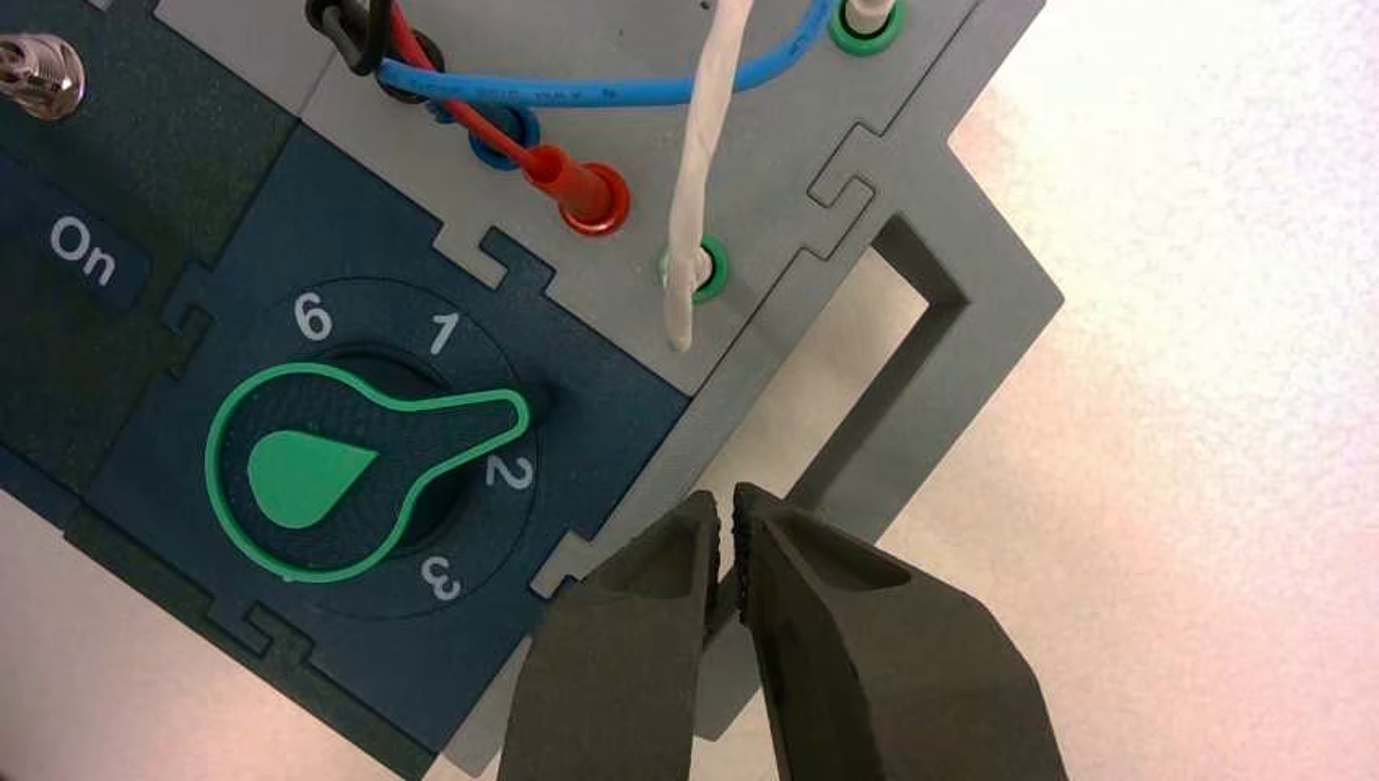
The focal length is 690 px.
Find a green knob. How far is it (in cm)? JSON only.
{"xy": [326, 472], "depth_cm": 12.5}
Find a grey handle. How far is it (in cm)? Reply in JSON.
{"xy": [961, 311], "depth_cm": 13.3}
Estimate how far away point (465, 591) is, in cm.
14.8
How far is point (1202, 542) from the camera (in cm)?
21.9
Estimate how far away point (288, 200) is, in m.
0.142
